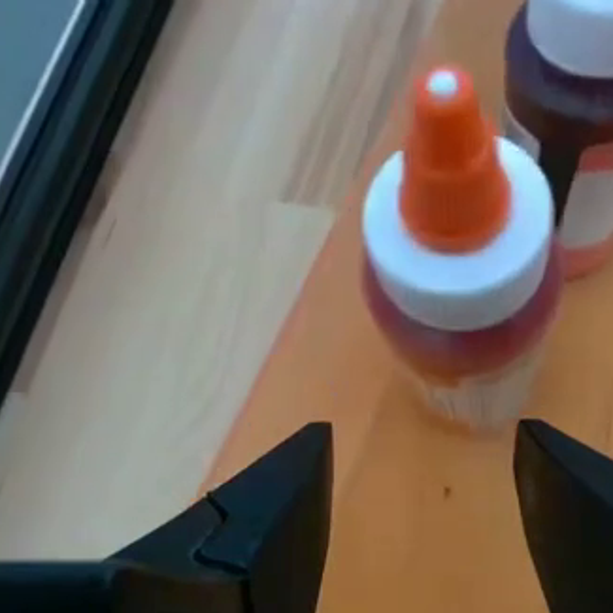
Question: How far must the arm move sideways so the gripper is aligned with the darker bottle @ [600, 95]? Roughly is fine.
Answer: 3 cm right.

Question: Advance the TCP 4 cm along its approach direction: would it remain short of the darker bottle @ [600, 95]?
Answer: Nope.

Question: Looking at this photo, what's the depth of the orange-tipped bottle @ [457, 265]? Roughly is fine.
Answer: About 10 cm.

